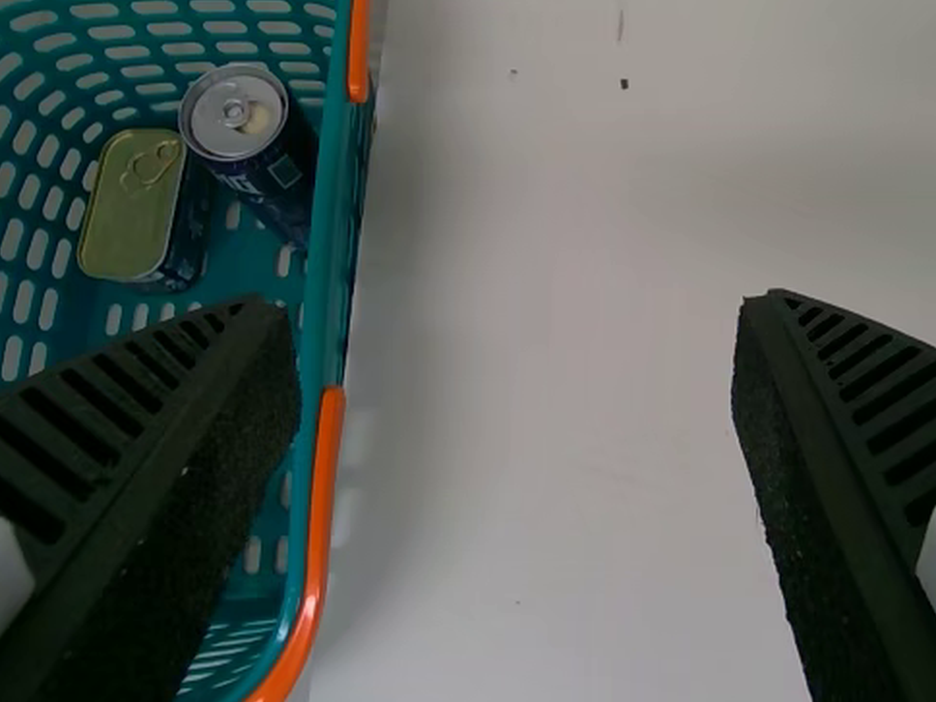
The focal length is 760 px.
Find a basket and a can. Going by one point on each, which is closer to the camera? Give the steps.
Basket: pixel (91, 4), depth ≈ 42.8 cm
Can: pixel (242, 122), depth ≈ 37.0 cm
Comparison: 37.0 < 42.8
Closer: can
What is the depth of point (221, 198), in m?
0.52
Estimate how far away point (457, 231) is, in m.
0.37
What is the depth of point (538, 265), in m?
0.36
